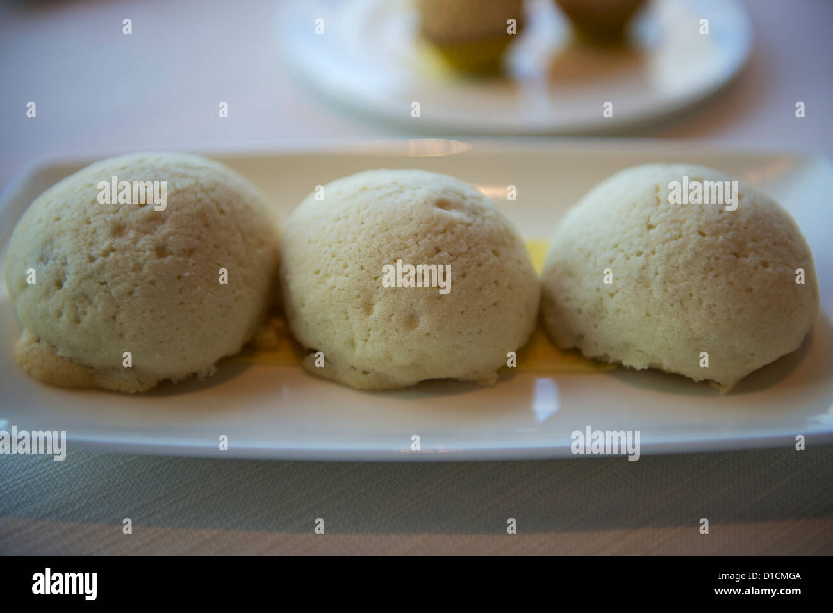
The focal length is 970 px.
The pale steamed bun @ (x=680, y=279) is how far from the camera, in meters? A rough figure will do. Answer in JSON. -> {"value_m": 0.25}
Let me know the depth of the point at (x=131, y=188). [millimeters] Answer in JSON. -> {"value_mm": 259}
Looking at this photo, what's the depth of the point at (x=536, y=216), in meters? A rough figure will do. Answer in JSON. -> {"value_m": 0.32}
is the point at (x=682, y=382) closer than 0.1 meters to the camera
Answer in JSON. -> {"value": false}
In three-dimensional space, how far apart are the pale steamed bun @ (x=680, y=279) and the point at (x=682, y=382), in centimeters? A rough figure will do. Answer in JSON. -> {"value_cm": 3}
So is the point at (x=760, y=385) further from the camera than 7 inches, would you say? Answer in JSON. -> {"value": true}
